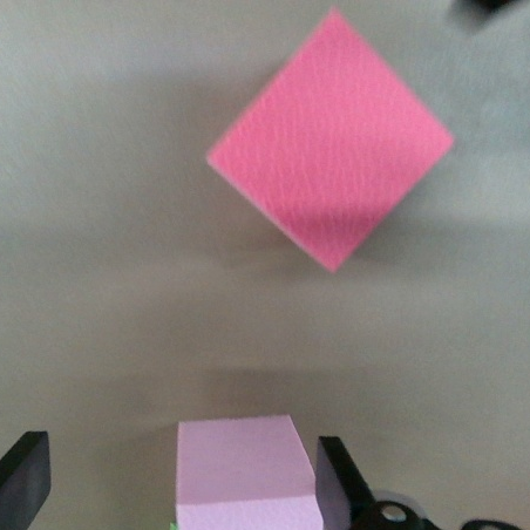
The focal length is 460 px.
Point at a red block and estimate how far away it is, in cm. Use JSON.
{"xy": [332, 141], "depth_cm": 14.8}
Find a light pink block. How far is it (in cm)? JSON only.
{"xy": [245, 487], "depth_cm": 18.1}
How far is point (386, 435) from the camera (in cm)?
24.4
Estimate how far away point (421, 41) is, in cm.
19.6
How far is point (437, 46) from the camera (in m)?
0.197
